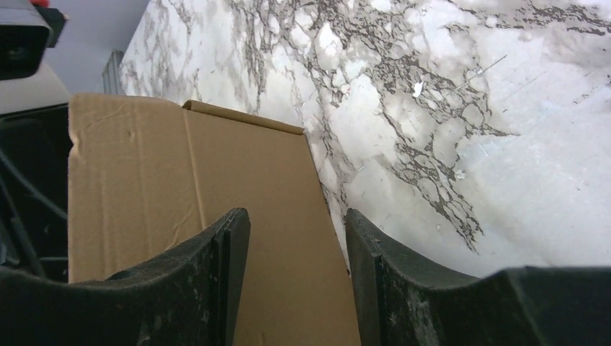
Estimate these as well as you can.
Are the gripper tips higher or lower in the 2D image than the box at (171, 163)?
The gripper tips are lower in the 2D image.
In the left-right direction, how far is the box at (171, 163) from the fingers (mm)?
Just about 61 millimetres to the left.
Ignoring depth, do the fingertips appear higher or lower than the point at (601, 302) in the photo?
The fingertips are higher in the photo.
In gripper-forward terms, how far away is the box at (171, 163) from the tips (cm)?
I'd say 2.0 centimetres.
